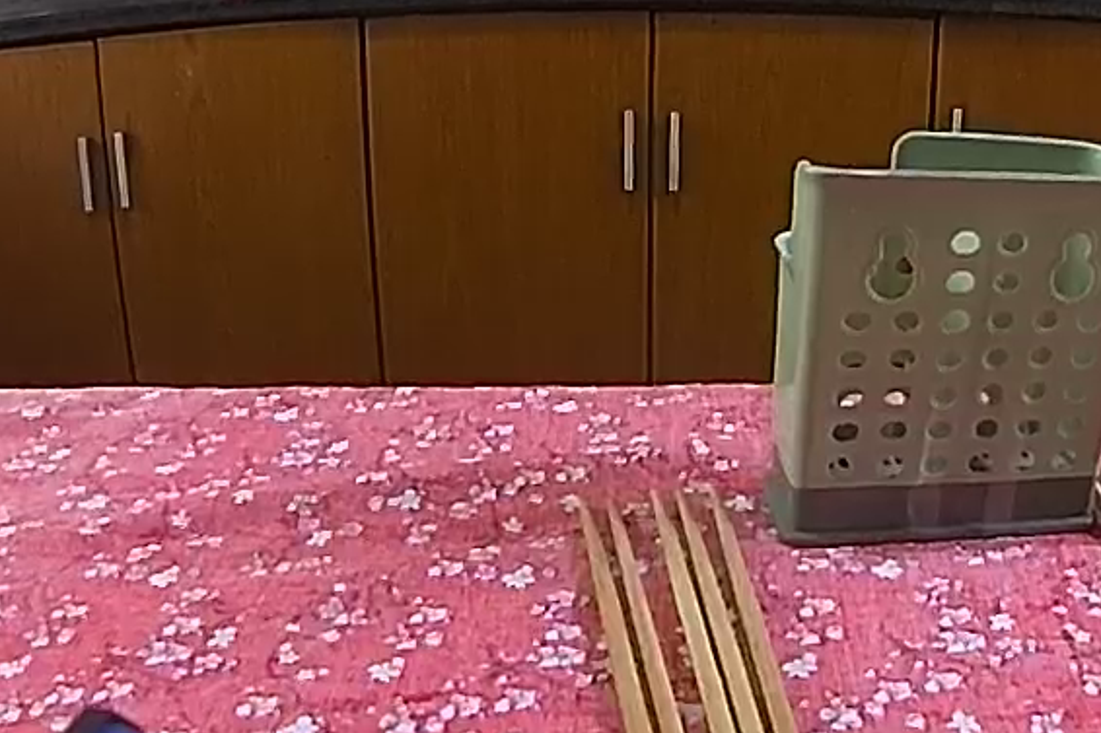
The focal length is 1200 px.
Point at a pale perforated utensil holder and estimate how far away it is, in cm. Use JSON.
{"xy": [956, 292], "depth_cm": 39.9}
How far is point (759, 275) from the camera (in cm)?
160.8
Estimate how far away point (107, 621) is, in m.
0.369
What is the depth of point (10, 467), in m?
0.469
